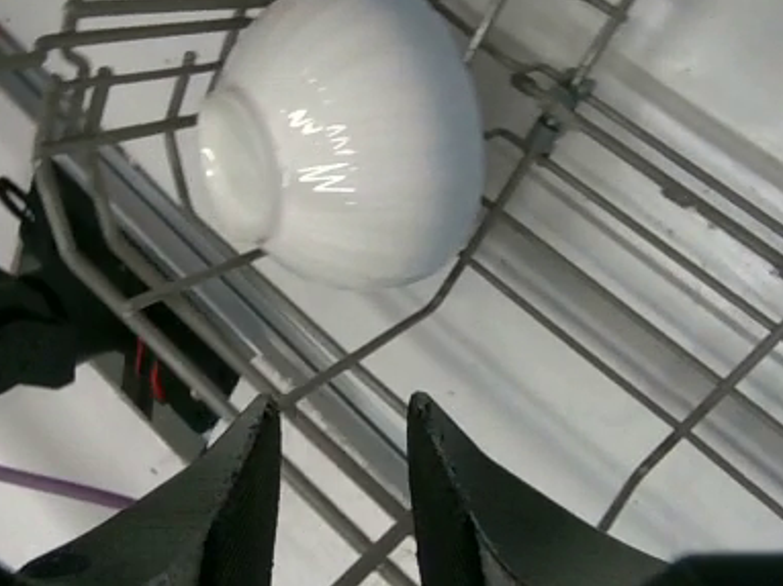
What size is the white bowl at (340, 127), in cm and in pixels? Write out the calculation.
Actual size: about 10.1 cm
Edge pixels: (285, 265), (422, 0)
Size in pixels = sqrt((422 - 285)^2 + (265 - 0)^2) = 298 px
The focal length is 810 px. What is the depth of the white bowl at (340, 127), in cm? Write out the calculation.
Depth = focal length * actual size / size in pixels = 810 * 10.1 / 298 = 27.5 cm
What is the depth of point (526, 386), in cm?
37.3
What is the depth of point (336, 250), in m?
0.273
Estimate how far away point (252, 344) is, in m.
0.465
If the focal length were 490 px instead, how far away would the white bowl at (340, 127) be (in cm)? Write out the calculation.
Depth = focal length * actual size / size in pixels = 490 * 10.1 / 298 = 16.6 cm
